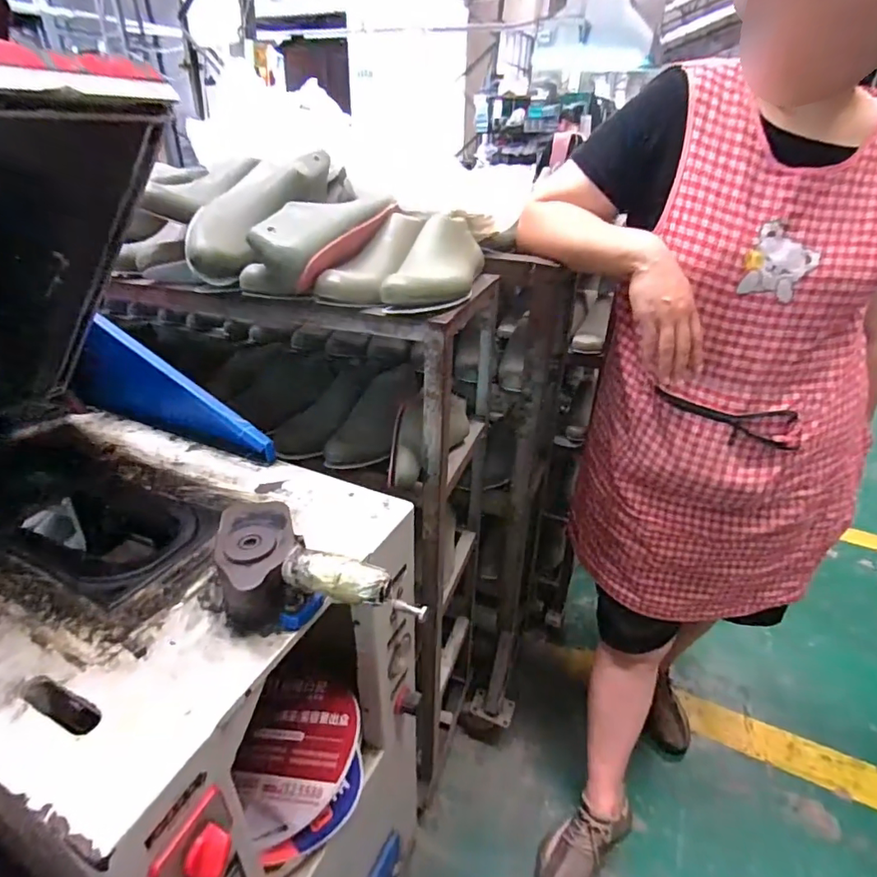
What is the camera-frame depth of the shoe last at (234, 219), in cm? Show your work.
Edges: (192, 271), (323, 150)
Actual size across the line of sight ≈ 23.3 cm
Apparent size = √((323 - 192)² + (271 - 150)²) = 178 px
Focal length ≈ 510 px
Distance = focal length · actual size / apparent size = 510 · 23.3 / 178 = 66.8 cm
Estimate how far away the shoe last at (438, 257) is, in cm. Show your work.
Edges: (457, 215), (389, 311)
Actual size across the line of sight ≈ 15.2 cm
Apparent size = √((457 - 389)² + (311 - 215)²) = 118 px
Distance = focal length · actual size / apparent size = 510 · 15.2 / 118 = 65.7 cm
